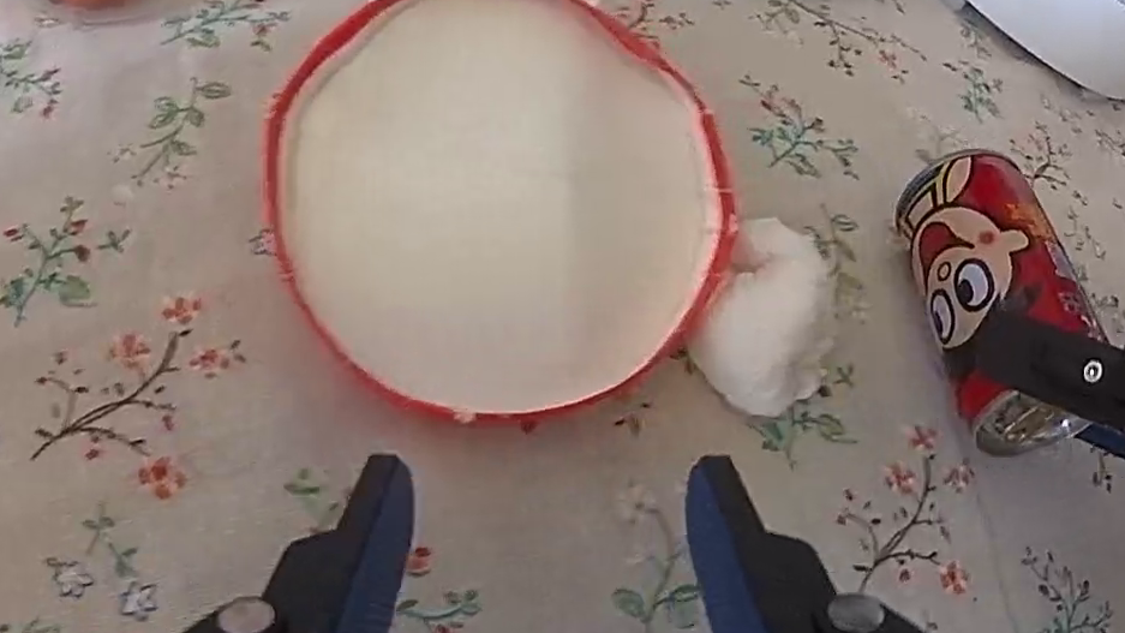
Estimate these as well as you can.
Would light from a torch held at the crumpled tissue have to travel right or left across the picture to reach the red-rimmed lid?

left

Listing them right to left as the camera sees them, which should I name first, the red-rimmed lid or the crumpled tissue?

the crumpled tissue

